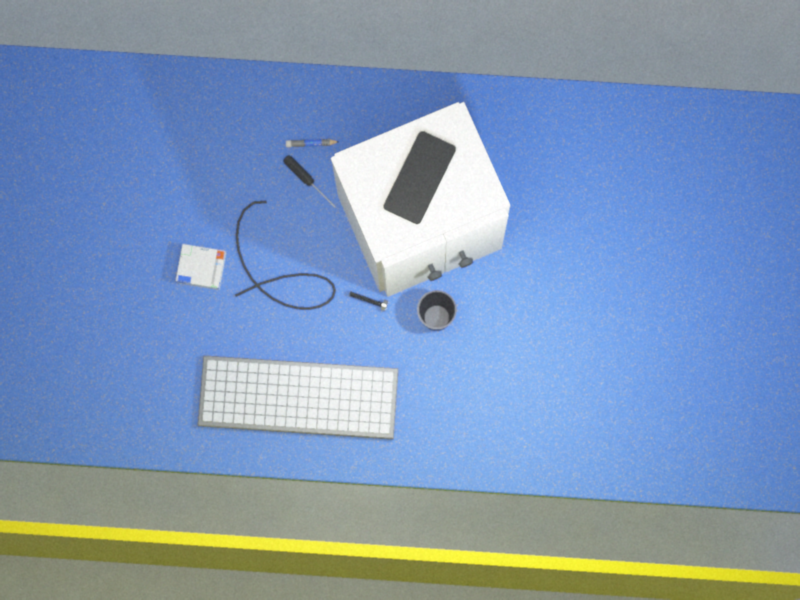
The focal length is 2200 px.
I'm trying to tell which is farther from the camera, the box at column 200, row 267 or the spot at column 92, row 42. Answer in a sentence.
It's the spot at column 92, row 42.

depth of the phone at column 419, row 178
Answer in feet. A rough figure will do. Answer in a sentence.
I'd estimate 12 ft.

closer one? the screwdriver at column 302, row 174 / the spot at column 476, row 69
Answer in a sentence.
The screwdriver at column 302, row 174 is nearer.

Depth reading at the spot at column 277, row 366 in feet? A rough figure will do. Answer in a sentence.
That's 13 ft.

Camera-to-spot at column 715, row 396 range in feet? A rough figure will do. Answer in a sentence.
It's about 13 ft away.

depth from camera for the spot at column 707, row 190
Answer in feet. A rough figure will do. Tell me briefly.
About 13 ft from the camera.

